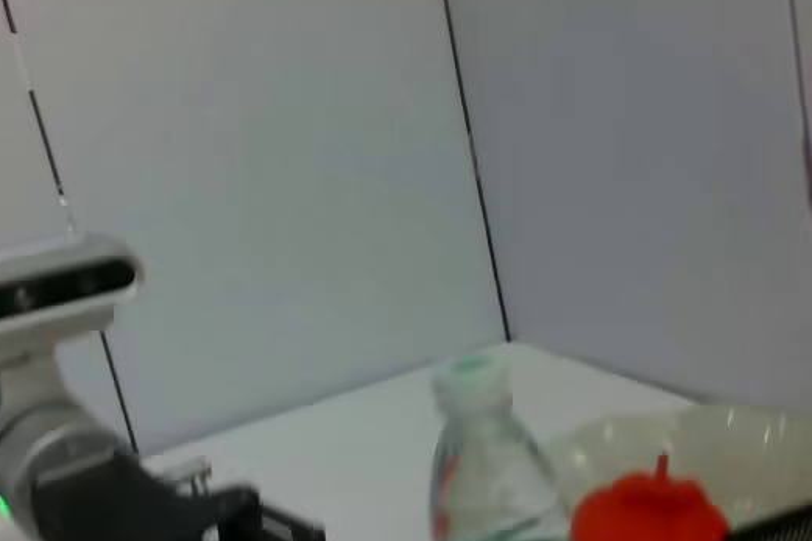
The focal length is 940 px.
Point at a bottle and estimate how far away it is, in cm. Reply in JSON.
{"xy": [497, 513], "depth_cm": 39.1}
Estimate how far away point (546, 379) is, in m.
0.870
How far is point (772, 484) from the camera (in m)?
0.557
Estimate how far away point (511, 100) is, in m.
0.869
